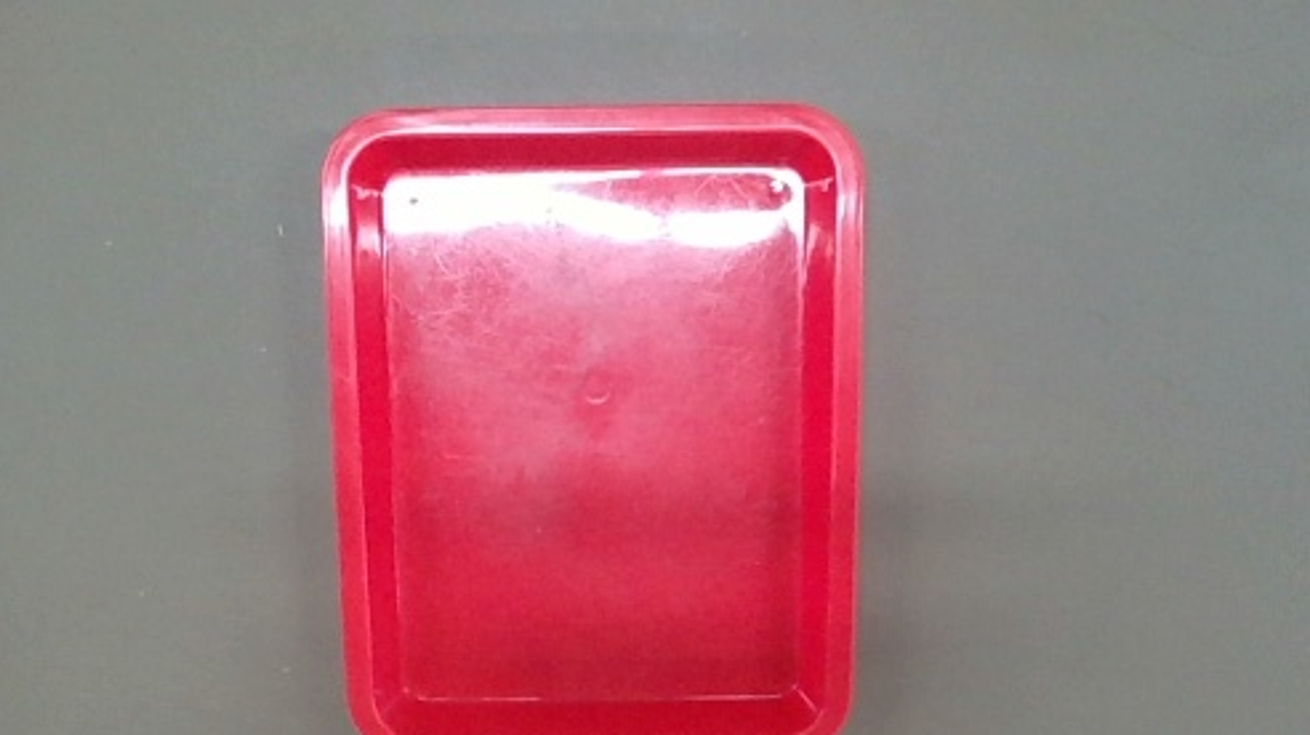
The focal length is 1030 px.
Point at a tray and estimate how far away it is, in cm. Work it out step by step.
Pixel: (597, 307)
Endpoints: (337, 437), (856, 430)
Size in pixels = √((856 − 337)² + (437 − 430)²) = 519 px
True size ≈ 26.1 cm
Depth = focal length × true size / size in pixels = 1030 × 26.1 / 519 = 51.8 cm
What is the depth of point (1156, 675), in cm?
56.4
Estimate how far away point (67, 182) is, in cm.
53.2
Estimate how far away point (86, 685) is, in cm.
57.2
